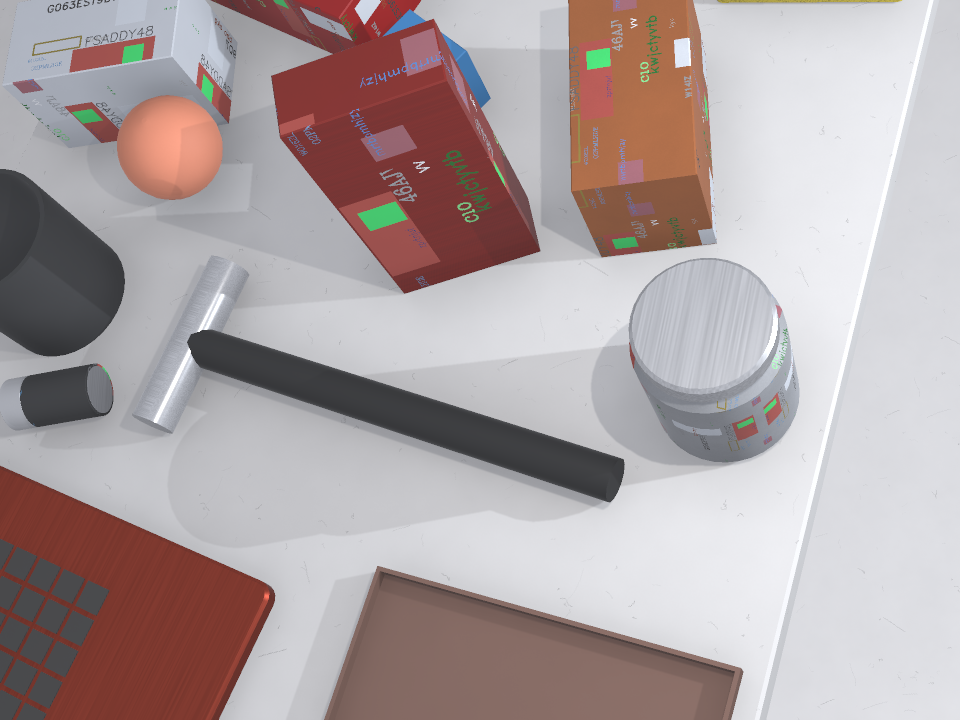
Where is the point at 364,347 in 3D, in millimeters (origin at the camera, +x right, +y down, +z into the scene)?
(-70, -8, 811)

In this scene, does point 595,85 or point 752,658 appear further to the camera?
point 595,85

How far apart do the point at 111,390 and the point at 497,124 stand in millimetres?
295

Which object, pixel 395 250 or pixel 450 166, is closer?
pixel 450 166

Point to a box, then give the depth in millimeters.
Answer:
[640, 125], 719 millimeters

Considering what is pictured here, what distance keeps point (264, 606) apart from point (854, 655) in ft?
3.016

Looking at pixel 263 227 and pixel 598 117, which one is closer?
pixel 598 117

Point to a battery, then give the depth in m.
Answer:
(56, 397), 0.824 m

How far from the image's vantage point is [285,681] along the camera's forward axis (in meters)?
0.745

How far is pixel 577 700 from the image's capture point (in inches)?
27.26

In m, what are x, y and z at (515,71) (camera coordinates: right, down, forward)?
(0.023, -0.183, 0.856)

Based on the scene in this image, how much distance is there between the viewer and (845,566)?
59.82 inches

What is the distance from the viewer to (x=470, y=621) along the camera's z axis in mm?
725

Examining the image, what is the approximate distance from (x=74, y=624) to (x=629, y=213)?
0.396 meters

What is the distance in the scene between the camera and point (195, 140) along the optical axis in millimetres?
845

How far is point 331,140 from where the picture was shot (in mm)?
665

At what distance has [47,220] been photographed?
0.803m

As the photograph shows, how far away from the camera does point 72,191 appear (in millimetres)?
925

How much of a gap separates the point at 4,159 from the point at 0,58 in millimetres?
203
